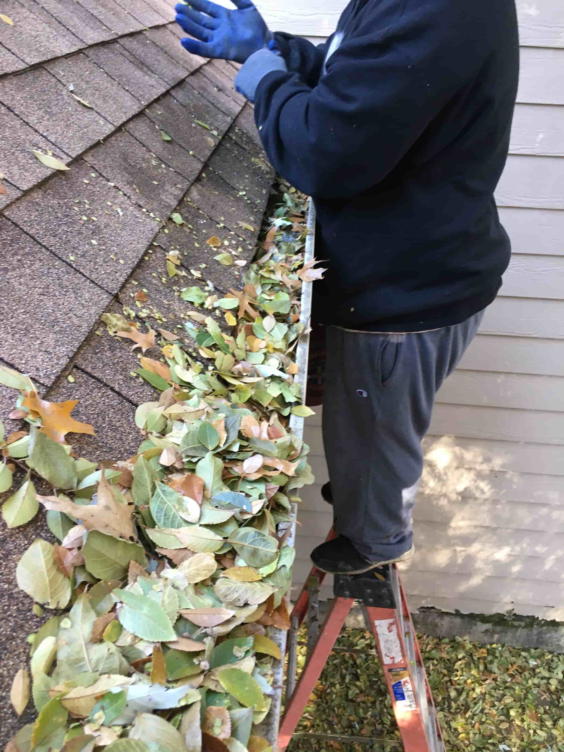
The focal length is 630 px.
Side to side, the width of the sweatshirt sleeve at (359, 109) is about twenty-one centimetres.
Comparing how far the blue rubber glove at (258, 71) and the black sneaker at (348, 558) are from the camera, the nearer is the blue rubber glove.
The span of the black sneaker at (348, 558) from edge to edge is nine centimetres.
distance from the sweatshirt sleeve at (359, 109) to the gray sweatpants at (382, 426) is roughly sixty-eight centimetres
